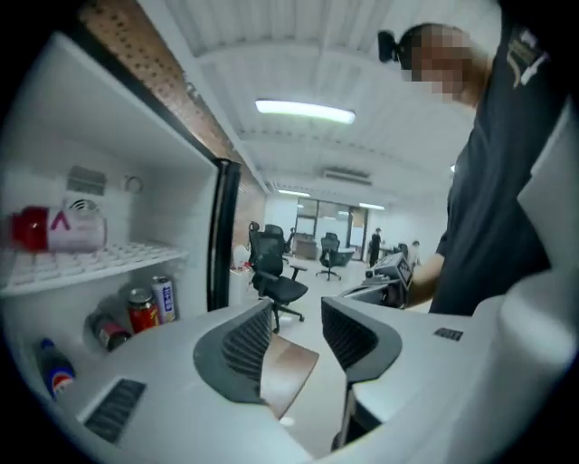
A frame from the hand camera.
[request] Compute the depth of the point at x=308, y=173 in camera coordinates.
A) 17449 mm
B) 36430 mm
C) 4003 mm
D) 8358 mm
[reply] C
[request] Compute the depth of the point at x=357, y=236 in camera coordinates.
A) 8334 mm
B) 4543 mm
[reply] B
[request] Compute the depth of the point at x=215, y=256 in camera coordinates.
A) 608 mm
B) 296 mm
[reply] B
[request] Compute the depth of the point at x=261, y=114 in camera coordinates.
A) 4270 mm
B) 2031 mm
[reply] B
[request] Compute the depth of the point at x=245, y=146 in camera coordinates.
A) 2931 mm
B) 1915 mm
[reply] A
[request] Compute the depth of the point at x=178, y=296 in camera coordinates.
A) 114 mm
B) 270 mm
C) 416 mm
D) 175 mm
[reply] B
